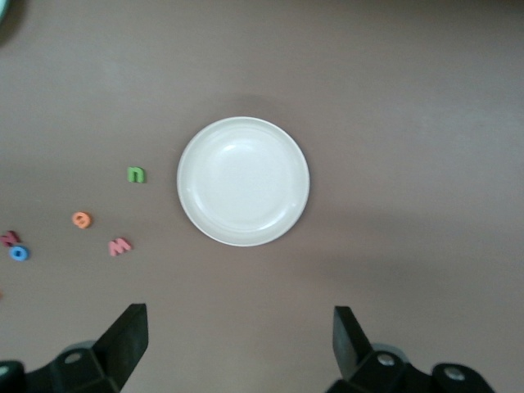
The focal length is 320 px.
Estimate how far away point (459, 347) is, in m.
0.558
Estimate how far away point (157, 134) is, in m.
0.493
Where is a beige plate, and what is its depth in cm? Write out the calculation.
Location: (242, 181)
Edge pixels: (177, 182), (309, 182)
Apparent size = 309 − 177 = 132 px
Real size ≈ 20.1 cm
Depth = focal length × real size ÷ apparent size = 320 × 20.1 ÷ 132 = 48.7 cm
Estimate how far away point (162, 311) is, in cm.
54.9
